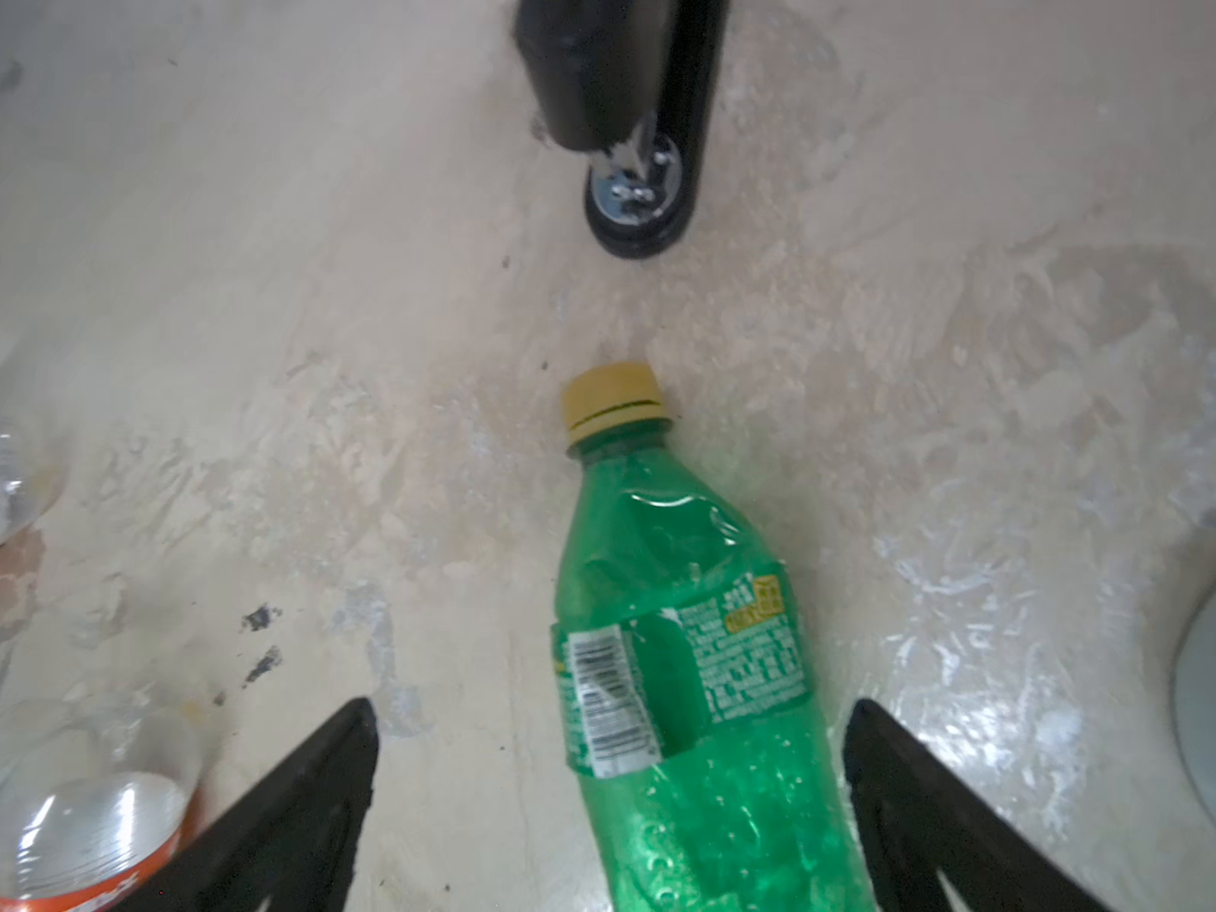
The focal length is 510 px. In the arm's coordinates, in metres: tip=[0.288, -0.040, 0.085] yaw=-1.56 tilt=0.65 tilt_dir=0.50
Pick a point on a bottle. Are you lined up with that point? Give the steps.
Bottle: at (689, 710)
Where the gripper would land, going straight down: (655, 680)
Gap right in the image ≈ 0.008 m
Gap up in the image ≈ -0.006 m
Image right, in the arm's axes = (cos(yaw), sin(yaw)) = (cos(-1.56), sin(-1.56)) = (0.011, -1.000)
Image up, in the arm's axes = (-sin(yaw), cos(yaw)) = (1.000, 0.011)
Move = gap right × image right + gap up × image up = 0.008 × (0.011, -1.000) + (-0.006) × (1.000, 0.011) = (-0.006, -0.008) m
New position = tip + move = (0.288, -0.040) + (-0.006, -0.008) = (0.282, -0.048) m
Distance to move = √((-0.006)² + (-0.008)²) = 0.010 m
Lined up (within 0.02 m)? 0.010 < 0.02, so yes
